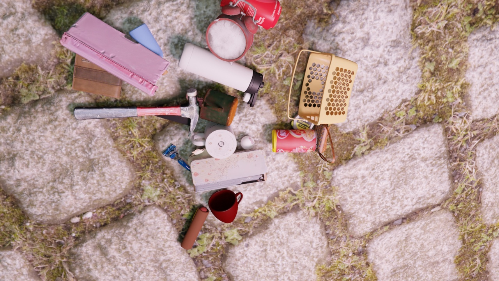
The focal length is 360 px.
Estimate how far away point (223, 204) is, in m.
1.050
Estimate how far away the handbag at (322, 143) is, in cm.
99.2
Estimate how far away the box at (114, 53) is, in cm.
86.5
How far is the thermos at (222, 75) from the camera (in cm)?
95.0
